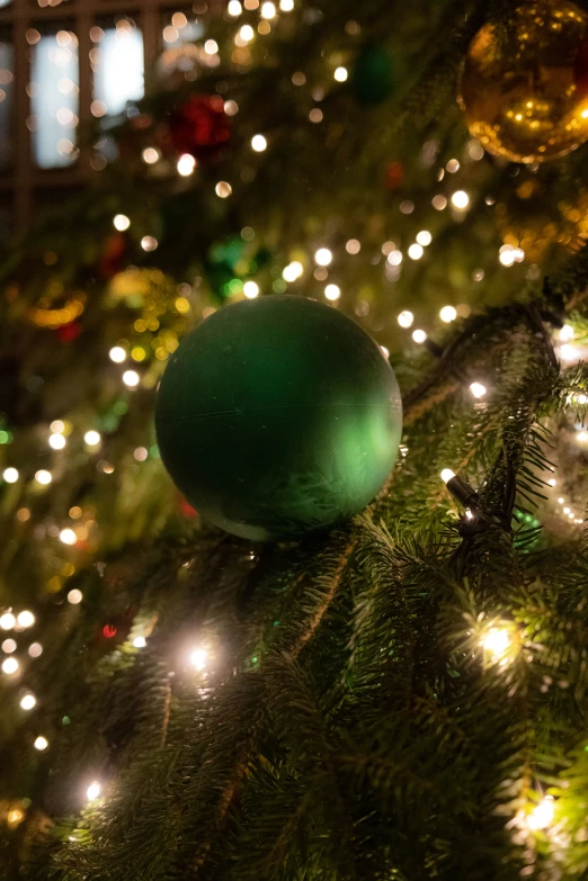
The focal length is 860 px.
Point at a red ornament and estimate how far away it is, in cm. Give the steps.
Position in the image: (199, 126)
Endpoints: (185, 152), (216, 95)
Size in the image = sqrt((216 - 185)**2 + (152 - 95)**2) = 65 px
True size ~ 9.5 cm
Depth = focal length * true size / size in the image = 860 * 9.5 / 65 = 125.7 cm
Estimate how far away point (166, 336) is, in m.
1.325
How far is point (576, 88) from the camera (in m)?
0.773
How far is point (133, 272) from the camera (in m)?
1.335
